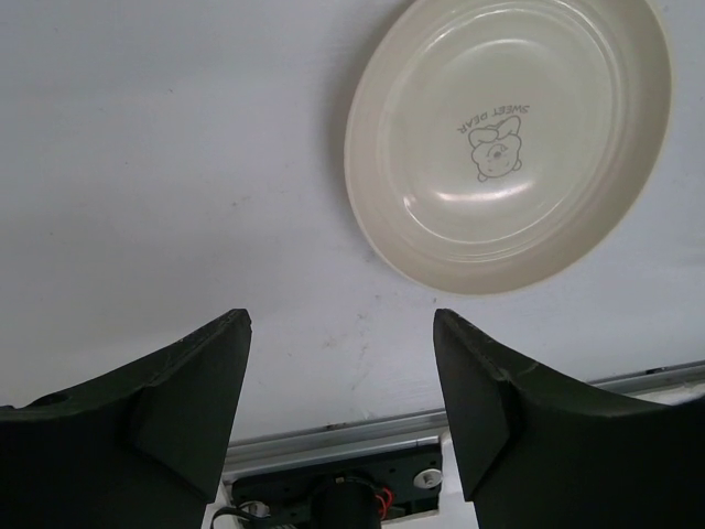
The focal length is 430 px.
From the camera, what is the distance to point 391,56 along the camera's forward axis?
0.23 meters

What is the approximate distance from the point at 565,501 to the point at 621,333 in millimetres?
373

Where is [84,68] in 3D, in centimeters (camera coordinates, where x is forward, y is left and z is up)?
(21.8, 13.9, 10.3)

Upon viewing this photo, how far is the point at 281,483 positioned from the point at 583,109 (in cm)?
39.0

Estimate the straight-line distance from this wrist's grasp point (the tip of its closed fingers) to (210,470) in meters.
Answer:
0.06

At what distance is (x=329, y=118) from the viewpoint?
0.814 ft

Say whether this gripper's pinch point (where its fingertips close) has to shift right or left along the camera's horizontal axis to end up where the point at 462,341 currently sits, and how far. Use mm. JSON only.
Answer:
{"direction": "right", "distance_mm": 32}

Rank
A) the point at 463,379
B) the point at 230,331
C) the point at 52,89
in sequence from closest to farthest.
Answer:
the point at 463,379 < the point at 230,331 < the point at 52,89

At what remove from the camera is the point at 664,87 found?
0.24 m

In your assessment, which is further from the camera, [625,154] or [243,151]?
[625,154]

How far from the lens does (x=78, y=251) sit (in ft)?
0.87

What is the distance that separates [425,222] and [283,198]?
0.09 m

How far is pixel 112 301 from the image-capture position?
0.28 meters

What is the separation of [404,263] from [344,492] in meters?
0.23

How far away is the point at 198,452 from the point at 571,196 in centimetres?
27.9

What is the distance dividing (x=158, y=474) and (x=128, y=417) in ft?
0.06

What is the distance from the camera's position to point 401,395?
368mm

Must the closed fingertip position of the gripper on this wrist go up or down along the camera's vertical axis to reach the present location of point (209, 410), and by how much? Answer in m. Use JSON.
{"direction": "down", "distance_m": 0.019}

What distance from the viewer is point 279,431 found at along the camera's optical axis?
368mm

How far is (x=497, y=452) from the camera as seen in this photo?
8.0 centimetres

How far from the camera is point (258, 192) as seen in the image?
10.36 inches

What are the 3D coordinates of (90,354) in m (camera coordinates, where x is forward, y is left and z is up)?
(0.301, 0.187, -0.059)

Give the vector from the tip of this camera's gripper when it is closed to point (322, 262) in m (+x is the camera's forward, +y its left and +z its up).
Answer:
(0.144, 0.017, 0.022)

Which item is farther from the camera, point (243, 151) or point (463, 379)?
point (243, 151)

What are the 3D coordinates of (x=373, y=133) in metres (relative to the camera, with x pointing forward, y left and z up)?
(0.250, -0.011, 0.079)

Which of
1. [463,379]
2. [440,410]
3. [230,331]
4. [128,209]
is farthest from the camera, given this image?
[440,410]

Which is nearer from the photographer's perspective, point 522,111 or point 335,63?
point 335,63
